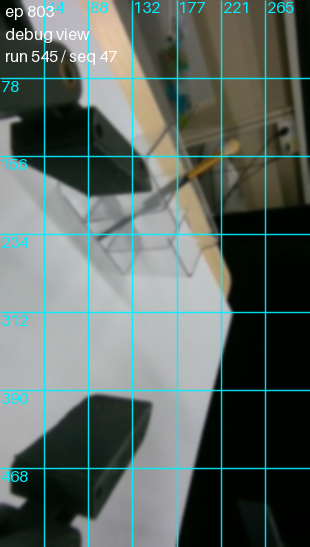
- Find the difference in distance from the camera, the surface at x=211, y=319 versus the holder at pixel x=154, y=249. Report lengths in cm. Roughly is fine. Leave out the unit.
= 28
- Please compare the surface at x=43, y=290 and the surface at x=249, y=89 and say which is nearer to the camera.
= surface at x=43, y=290
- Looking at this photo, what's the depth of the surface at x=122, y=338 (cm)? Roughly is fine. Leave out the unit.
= 33
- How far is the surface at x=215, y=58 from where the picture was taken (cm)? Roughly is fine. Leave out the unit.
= 129
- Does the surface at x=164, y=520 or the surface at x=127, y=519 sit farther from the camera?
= surface at x=164, y=520
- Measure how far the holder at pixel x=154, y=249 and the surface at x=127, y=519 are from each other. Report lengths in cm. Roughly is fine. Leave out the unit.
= 33
